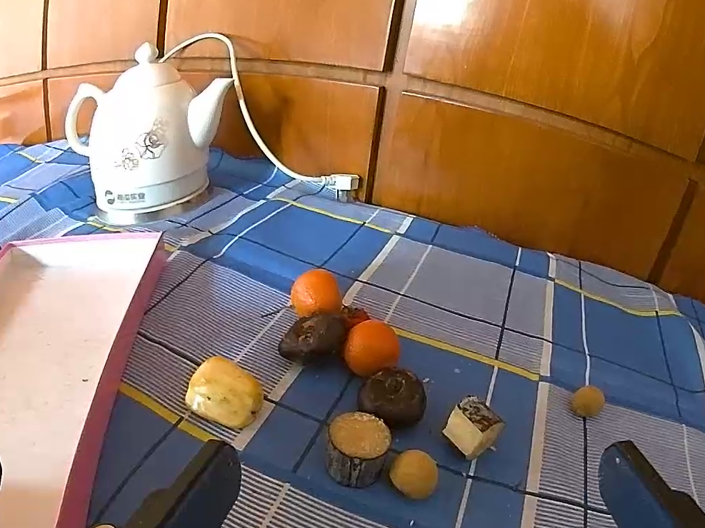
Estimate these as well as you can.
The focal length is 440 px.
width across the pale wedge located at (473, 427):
3.0 cm.
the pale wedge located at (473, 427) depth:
24.5 cm.
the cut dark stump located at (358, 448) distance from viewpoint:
22.0 cm.
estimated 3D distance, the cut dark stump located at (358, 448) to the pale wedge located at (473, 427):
6.7 cm.
